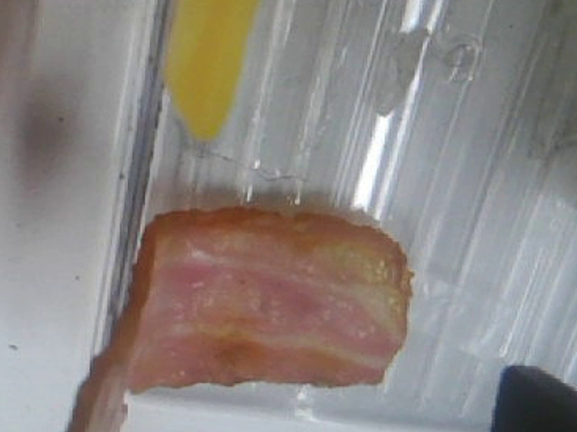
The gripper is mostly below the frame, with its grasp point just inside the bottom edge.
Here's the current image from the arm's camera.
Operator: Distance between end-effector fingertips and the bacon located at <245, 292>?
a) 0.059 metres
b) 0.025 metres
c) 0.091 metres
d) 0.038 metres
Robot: a
